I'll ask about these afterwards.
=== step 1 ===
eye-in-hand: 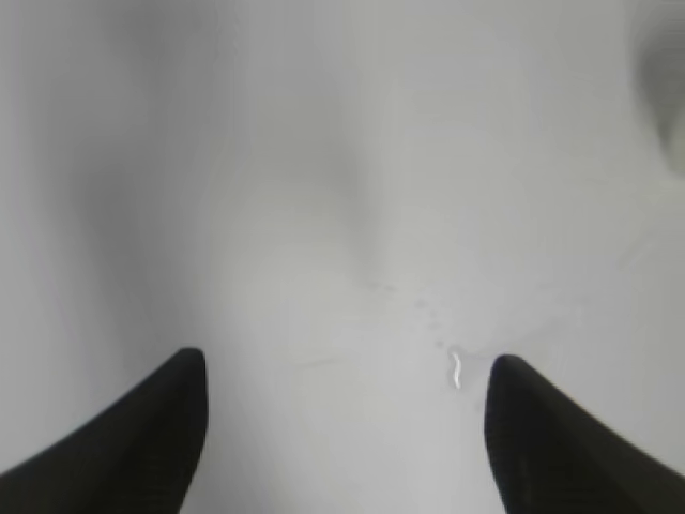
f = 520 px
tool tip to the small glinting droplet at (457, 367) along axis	134 mm.
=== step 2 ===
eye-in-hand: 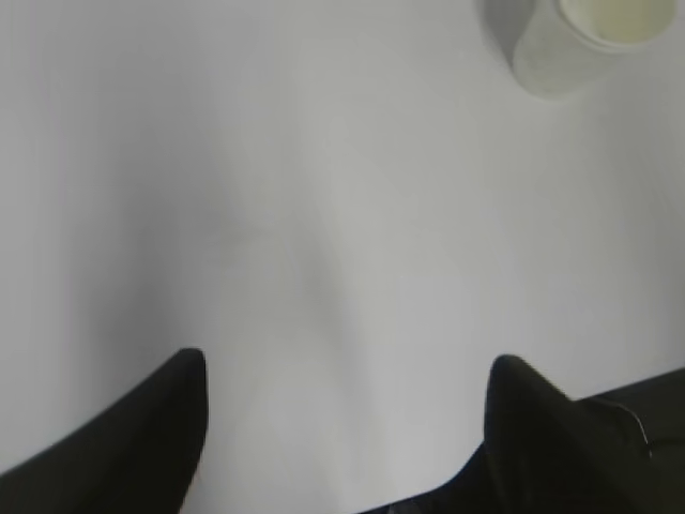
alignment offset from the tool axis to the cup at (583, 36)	Right by 128 mm; up by 72 mm.
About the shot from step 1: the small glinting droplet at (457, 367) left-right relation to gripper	Right.
